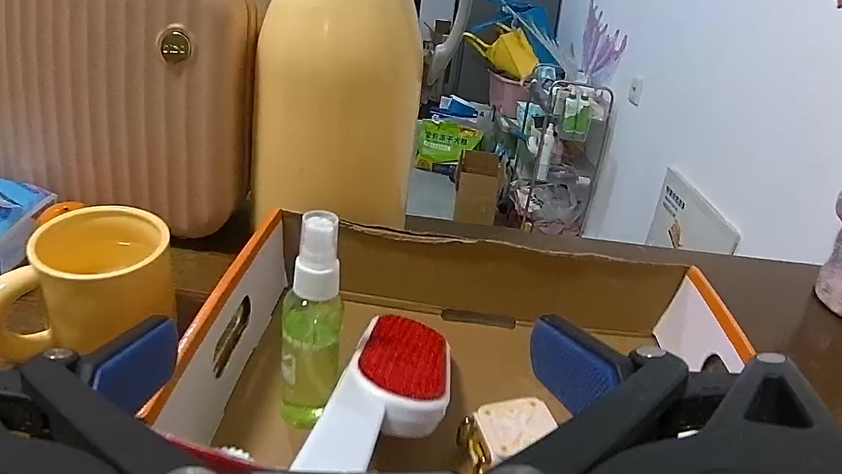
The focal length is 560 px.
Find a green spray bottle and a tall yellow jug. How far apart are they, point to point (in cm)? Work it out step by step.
Green spray bottle: at (311, 342), depth ≈ 27.2 cm
Tall yellow jug: at (339, 59), depth ≈ 40.2 cm
Gap across the image ≈ 17.2 cm
Depth gap = 40.2 − 27.2 = 13.0 cm
Distance = √(gap across the image² + depth gap²) = √(17.2² + 13.0²) = 21.6 cm
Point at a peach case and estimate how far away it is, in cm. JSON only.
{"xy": [98, 75], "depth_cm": 41.0}
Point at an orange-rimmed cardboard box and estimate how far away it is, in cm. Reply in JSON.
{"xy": [506, 264], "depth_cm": 39.2}
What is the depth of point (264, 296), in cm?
37.3
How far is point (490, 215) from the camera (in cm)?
209.1
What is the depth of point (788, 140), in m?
0.85
